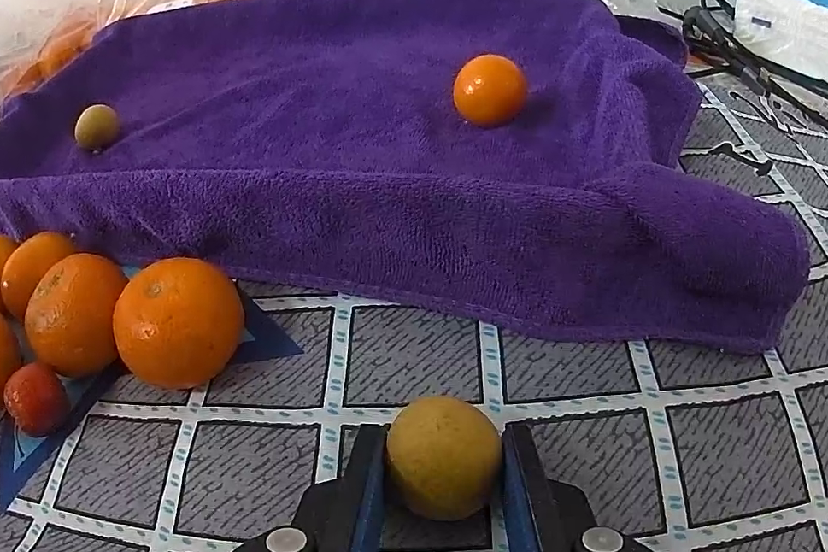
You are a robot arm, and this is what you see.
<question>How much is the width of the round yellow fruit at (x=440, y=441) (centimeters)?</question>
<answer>2.3</answer>
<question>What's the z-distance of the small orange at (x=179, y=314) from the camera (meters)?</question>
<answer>0.127</answer>
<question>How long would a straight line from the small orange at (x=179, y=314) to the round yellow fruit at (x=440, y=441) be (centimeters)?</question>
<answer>7.8</answer>
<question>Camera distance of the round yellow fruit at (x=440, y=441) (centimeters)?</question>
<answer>10.2</answer>
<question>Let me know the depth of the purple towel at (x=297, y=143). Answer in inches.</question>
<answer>8.4</answer>
